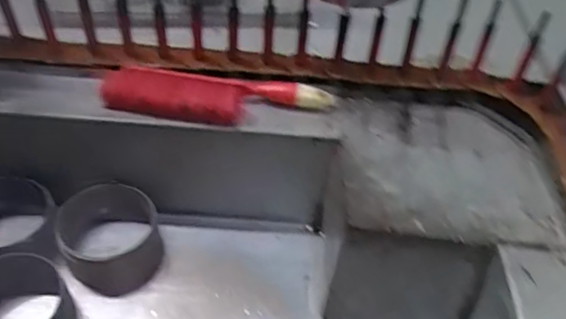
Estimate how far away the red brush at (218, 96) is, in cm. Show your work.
Opposite edges: (100, 84), (332, 108)
Physical size parallel to the image plane ≈ 31.4 cm
Size in the image = √((332 - 100)² + (108 - 84)²) = 233 px
Focal length ≈ 570 px
Distance = focal length × physical size / size in the image = 570 × 31.4 / 233 = 76.8 cm
